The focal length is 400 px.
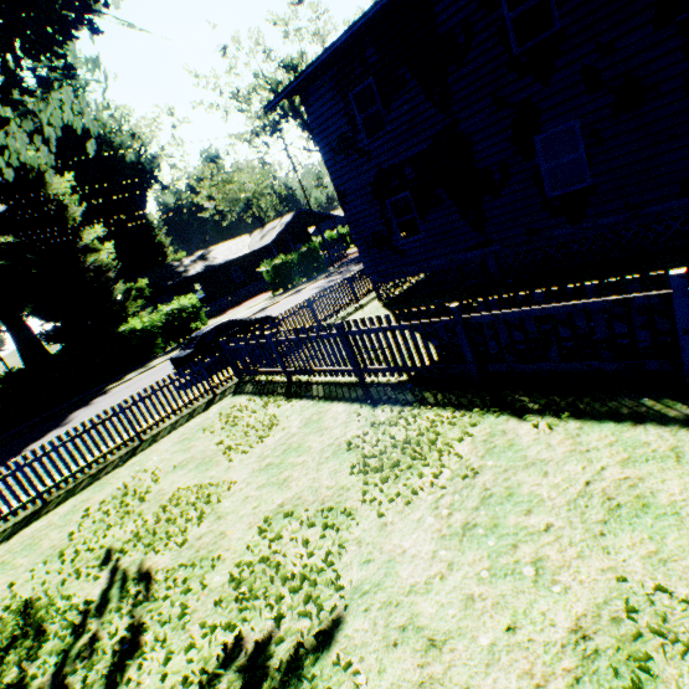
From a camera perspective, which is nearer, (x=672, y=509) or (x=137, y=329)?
(x=672, y=509)

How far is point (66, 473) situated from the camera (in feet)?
35.7

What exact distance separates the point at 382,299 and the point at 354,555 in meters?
12.5

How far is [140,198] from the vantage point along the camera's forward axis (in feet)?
167

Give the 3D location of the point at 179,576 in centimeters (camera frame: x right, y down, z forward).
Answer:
(-221, 311, 530)

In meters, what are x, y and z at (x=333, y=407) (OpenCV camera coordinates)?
(-0.24, 1.35, 8.43)

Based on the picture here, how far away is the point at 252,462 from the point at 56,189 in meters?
29.7

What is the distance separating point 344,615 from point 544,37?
11955 millimetres

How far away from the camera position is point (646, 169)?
9102 mm

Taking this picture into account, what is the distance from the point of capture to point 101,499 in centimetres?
862

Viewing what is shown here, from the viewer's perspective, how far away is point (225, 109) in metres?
50.6

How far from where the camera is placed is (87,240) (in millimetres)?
28307

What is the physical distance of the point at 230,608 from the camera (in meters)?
4.41

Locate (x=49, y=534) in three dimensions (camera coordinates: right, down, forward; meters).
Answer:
(-6.00, 3.86, 8.01)

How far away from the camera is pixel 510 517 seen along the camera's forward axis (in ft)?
13.7

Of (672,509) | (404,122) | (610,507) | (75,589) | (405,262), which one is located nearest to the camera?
(672,509)

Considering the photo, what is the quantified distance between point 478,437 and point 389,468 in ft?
4.40

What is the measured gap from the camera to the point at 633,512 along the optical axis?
3725mm

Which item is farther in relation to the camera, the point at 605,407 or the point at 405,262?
the point at 405,262

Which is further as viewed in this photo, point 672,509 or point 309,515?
point 309,515

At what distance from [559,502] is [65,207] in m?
32.8

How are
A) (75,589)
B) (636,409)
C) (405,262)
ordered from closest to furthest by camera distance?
(636,409) → (75,589) → (405,262)

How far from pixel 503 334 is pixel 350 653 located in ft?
15.7
